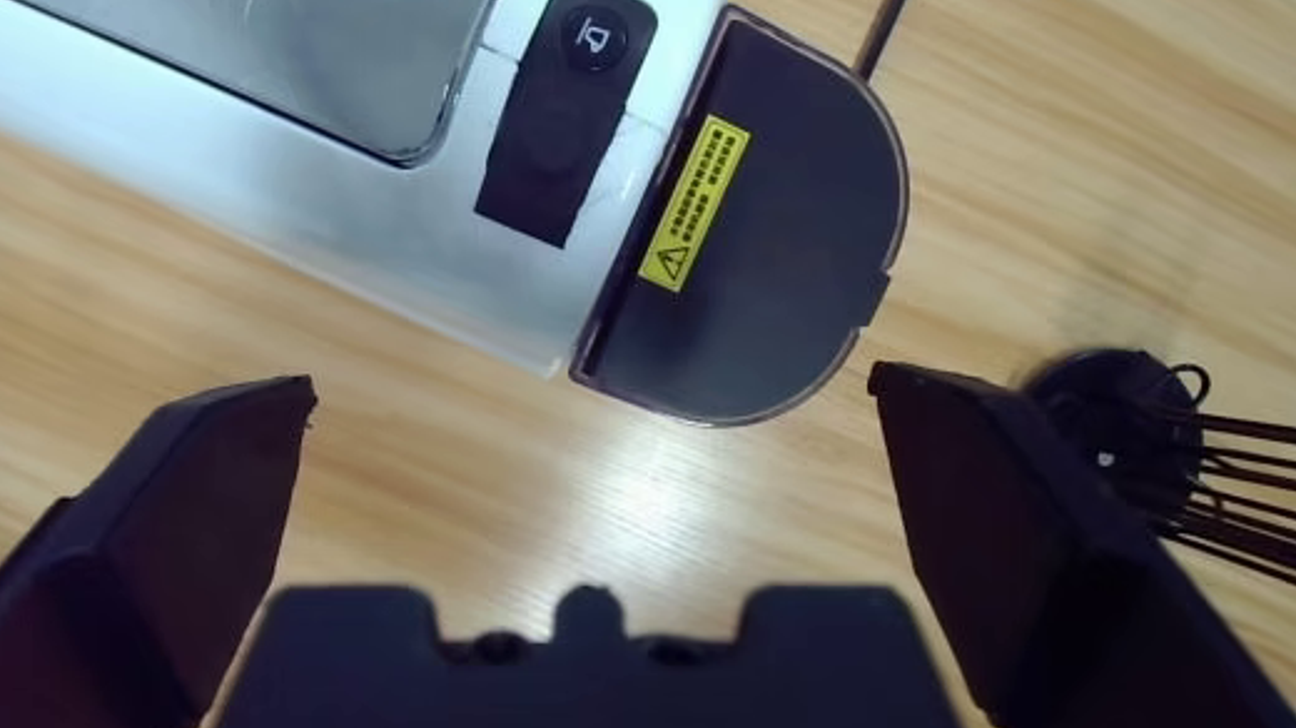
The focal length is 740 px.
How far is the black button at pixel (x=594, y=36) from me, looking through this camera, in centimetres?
It's roughly 13.9 cm from the lens.
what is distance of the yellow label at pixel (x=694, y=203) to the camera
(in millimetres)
Somewhere near 196 mm.
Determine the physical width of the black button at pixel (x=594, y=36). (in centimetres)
Best guess: 1.2 cm.
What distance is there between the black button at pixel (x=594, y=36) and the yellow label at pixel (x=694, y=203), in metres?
Straight line: 0.065 m.
